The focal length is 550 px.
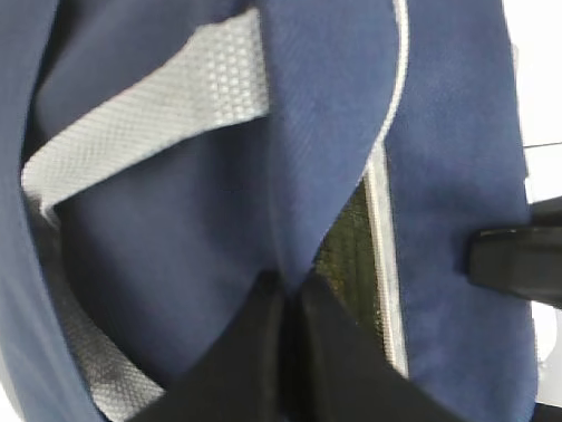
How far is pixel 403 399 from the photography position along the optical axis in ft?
0.237

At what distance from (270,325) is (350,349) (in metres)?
0.015

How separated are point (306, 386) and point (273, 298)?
20 millimetres

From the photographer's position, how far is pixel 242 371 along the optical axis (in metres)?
0.079

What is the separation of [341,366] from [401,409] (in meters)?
0.013

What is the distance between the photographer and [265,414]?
67 mm

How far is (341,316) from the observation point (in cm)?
9.8

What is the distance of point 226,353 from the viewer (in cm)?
8.4

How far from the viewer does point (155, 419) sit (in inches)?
2.56

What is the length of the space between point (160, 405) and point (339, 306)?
0.042 meters

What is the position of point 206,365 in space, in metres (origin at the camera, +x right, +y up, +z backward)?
(-0.011, -0.022, -0.080)

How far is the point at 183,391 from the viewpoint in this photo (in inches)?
2.86

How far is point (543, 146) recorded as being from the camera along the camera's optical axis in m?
0.614

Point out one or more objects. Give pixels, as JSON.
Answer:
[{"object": "bag", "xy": [196, 233]}]

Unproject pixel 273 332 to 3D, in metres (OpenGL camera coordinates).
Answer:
(-0.001, -0.020, -0.092)
